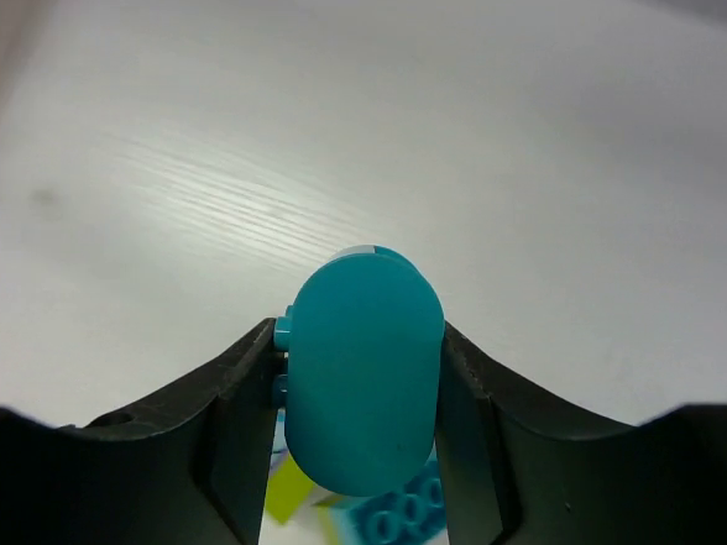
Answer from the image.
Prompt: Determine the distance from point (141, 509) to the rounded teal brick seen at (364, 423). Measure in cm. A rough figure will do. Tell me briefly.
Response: About 7cm, straight-line.

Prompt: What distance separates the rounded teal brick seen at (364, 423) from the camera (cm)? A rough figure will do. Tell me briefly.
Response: 12cm from the camera.

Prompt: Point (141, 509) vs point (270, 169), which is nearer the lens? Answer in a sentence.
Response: That's point (141, 509).

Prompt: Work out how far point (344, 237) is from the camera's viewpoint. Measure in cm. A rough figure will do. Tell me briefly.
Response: Roughly 27cm from the viewpoint.

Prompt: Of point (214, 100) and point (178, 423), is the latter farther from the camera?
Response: No

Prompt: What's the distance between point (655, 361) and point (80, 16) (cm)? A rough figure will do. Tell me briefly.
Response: approx 39cm

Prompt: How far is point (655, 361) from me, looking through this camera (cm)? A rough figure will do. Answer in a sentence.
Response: The depth is 26cm.

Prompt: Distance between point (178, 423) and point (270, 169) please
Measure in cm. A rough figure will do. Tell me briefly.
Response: Roughly 22cm in a straight line.

